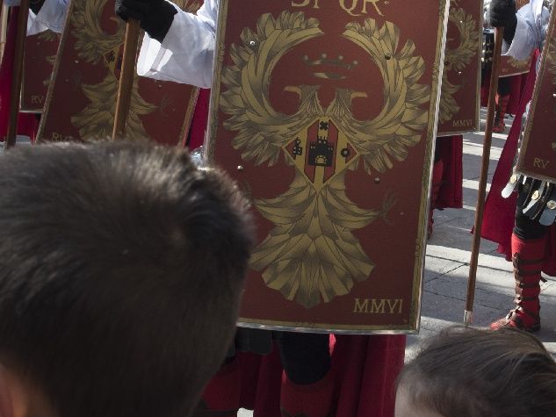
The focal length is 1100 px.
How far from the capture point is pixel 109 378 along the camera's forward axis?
4.10ft

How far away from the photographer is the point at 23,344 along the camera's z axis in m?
1.24

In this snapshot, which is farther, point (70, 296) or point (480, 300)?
point (480, 300)

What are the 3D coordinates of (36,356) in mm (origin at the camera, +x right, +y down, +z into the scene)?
(-257, 158, 1242)

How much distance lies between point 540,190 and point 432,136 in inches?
85.3

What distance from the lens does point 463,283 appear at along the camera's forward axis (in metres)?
5.83

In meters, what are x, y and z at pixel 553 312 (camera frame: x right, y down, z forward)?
(1.41, 0.54, 5.57)

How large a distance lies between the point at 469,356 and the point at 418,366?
111 mm

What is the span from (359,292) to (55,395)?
181 cm

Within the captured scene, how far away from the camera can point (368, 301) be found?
3.01 meters

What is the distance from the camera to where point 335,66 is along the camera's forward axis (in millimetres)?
2901

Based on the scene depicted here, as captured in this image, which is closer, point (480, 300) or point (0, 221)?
point (0, 221)

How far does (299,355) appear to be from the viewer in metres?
3.19

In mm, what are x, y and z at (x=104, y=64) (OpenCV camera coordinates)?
(-778, -654, 5026)

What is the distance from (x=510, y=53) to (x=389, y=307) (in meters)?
3.02

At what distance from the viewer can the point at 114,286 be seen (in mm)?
1229

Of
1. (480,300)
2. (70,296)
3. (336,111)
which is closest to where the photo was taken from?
(70,296)

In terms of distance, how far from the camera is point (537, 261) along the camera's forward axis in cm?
517

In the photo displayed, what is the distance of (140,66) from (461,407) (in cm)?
173

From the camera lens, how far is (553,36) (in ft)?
15.8

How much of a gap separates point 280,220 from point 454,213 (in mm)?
4721

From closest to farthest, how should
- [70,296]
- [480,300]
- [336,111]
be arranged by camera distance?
[70,296], [336,111], [480,300]

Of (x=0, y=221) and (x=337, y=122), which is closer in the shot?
(x=0, y=221)
